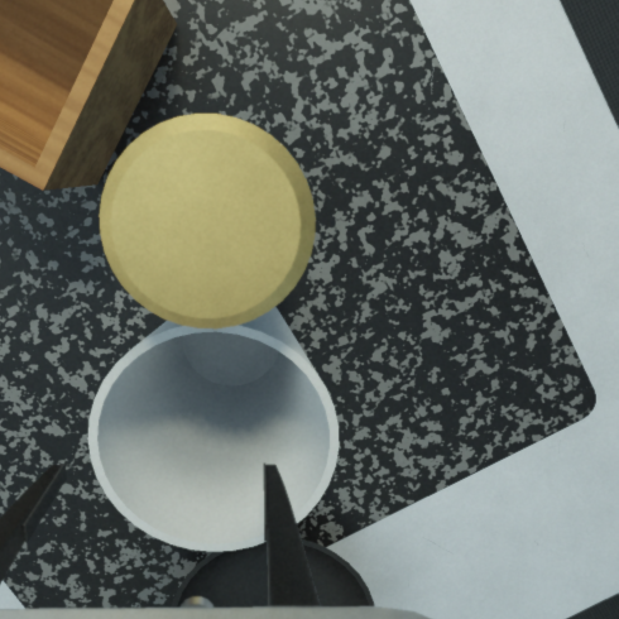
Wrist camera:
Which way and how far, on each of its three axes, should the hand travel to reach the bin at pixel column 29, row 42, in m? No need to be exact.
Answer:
0.08 meters left, 0.14 meters up and 0.13 meters forward.
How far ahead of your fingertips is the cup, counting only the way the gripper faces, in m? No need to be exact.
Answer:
0.08 meters.
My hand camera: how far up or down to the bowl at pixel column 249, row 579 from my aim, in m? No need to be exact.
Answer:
0.15 meters down.
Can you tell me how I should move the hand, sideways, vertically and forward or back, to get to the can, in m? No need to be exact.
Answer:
0.01 meters right, 0.07 meters up and 0.00 meters back.
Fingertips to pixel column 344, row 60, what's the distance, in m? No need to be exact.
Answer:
0.20 meters.
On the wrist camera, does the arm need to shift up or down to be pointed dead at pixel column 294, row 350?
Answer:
Up.
